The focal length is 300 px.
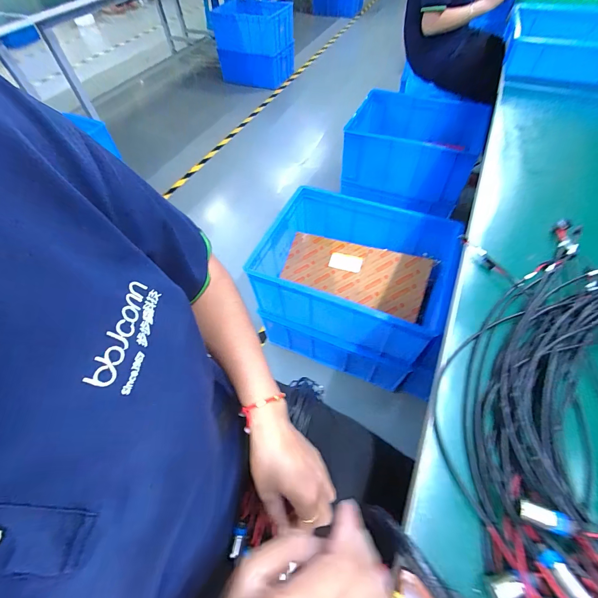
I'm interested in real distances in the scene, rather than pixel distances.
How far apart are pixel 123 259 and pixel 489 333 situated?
39.7 centimetres

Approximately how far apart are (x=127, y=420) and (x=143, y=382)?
2.3 cm

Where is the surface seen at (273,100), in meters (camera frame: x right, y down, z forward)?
(-0.205, -1.583, 2.387)

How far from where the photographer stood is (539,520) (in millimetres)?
241

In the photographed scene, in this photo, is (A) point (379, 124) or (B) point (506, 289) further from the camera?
(A) point (379, 124)

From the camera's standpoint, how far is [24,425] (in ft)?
0.48

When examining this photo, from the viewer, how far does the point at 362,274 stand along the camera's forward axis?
961mm

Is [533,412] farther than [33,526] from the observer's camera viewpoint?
Yes

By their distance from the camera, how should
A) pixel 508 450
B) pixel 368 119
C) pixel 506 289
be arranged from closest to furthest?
pixel 508 450 < pixel 506 289 < pixel 368 119

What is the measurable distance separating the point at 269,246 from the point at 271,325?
0.28m

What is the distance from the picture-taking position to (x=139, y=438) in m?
0.18

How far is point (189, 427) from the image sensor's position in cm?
22.4

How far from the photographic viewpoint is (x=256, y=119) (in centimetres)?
211.4

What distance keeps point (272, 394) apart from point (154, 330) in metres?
0.19

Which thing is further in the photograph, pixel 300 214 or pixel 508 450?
pixel 300 214

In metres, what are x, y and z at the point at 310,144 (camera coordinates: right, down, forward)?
(0.081, -1.071, 2.082)

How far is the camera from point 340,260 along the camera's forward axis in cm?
98.7

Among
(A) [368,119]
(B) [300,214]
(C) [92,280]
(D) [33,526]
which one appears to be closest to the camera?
(D) [33,526]

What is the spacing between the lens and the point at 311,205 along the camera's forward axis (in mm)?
1027

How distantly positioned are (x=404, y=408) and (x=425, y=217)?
61.9 centimetres

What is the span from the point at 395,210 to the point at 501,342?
2.180 feet

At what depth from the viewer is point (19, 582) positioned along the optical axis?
0.458ft

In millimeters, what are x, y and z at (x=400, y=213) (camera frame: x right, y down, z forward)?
(315, -267, 932)
